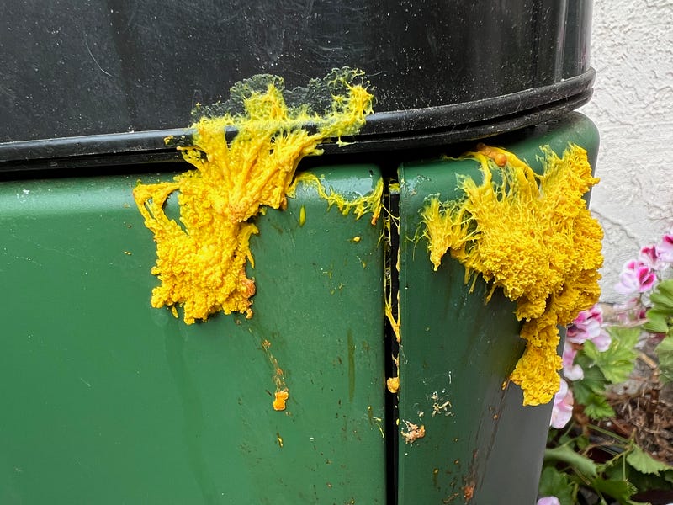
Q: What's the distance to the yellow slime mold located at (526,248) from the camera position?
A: 56cm
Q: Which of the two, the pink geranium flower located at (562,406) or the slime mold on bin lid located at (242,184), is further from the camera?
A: The pink geranium flower
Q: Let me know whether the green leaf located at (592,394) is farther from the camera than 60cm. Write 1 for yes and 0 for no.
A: 1
